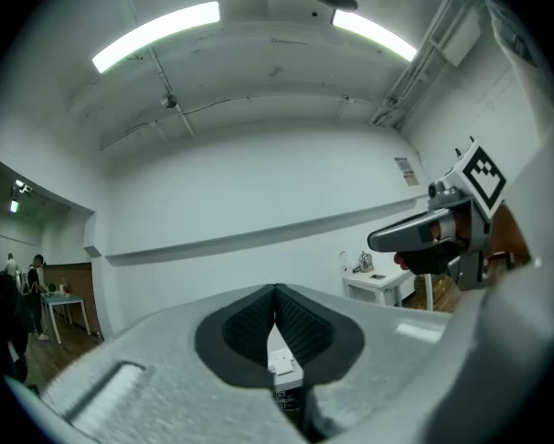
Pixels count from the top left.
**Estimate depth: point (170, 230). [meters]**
about 1.333 meters

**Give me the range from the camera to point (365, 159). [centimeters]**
about 175.3 centimeters

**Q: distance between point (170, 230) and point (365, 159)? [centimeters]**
about 276.4 centimeters

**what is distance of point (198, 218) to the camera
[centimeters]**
about 138.9 centimeters

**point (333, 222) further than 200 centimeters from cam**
no

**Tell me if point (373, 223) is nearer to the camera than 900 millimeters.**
no

